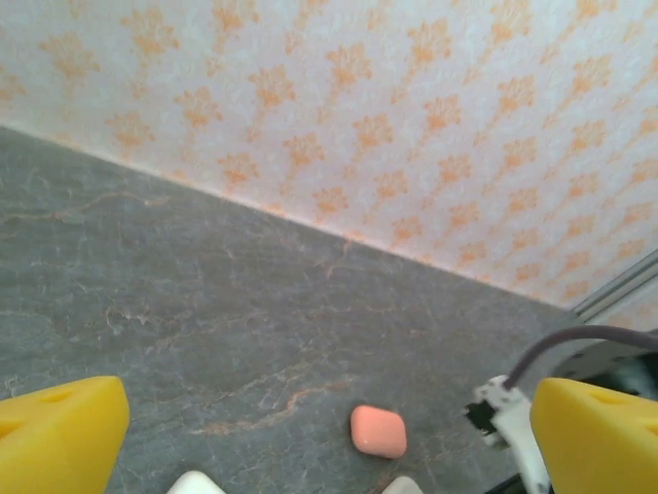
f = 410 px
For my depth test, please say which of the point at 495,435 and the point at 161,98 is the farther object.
point at 161,98

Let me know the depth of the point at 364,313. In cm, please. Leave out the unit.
53.1

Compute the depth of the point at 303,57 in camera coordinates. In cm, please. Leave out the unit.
46.7

